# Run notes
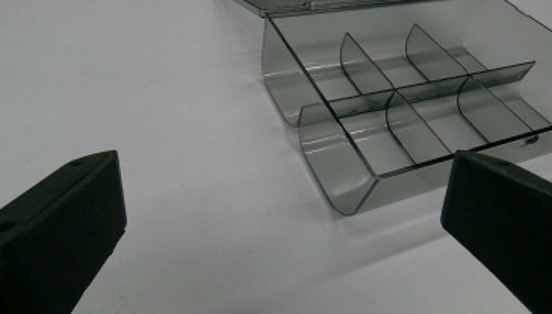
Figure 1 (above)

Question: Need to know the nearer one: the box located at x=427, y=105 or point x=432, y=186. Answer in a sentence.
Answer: Point x=432, y=186 is nearer.

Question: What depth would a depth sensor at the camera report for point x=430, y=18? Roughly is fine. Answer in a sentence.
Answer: Point x=430, y=18 sits about 10 in away.

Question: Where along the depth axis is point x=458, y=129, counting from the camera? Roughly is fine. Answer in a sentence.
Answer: It's 9 in away.

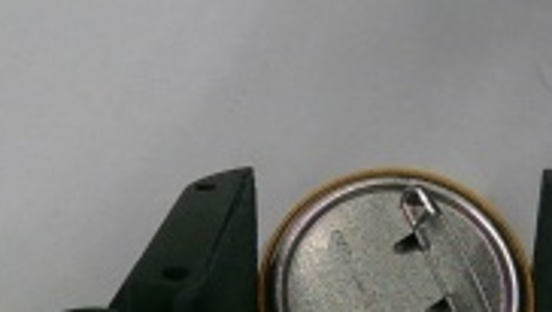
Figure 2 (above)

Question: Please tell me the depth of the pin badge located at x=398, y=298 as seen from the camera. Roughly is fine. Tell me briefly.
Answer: About 4 in from the camera.

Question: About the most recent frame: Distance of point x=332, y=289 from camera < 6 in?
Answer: yes

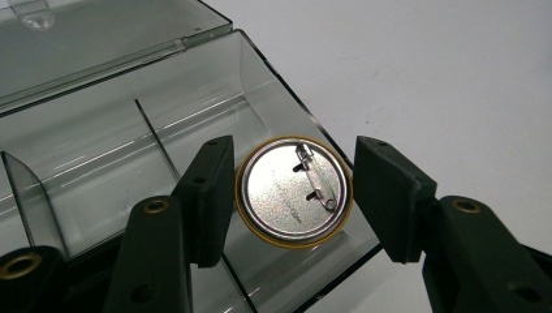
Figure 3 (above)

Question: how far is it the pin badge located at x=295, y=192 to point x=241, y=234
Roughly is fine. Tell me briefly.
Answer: roughly 2 in

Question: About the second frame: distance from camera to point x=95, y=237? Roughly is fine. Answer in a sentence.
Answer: That's 5 in.

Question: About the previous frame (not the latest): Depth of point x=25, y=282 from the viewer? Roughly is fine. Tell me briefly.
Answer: About 4 in.

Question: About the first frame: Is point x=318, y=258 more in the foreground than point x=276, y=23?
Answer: yes

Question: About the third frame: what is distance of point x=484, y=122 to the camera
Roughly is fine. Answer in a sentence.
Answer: That's 8 in.

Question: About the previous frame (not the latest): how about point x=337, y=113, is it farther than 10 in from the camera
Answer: no

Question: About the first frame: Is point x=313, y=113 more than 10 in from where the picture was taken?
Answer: no

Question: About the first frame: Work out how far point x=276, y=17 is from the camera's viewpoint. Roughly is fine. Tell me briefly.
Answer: Depth: 8 in.

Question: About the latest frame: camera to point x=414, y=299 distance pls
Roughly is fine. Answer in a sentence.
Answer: That's 5 in.

